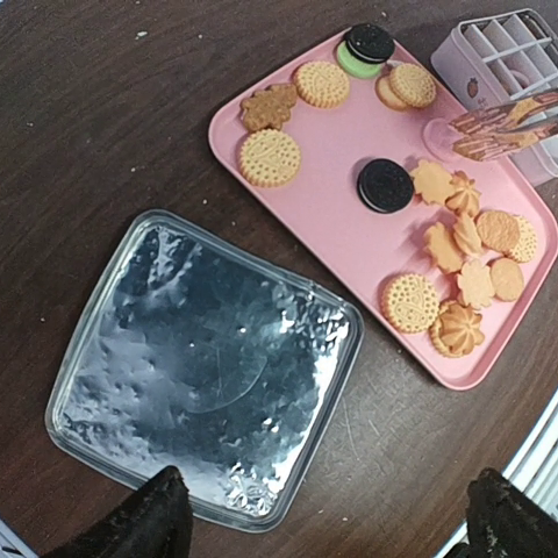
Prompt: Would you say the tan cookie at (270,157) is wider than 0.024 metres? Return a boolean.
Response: True

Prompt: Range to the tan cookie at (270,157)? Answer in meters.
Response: 0.280 metres.

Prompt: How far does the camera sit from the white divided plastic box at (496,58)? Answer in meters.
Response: 0.321 metres.

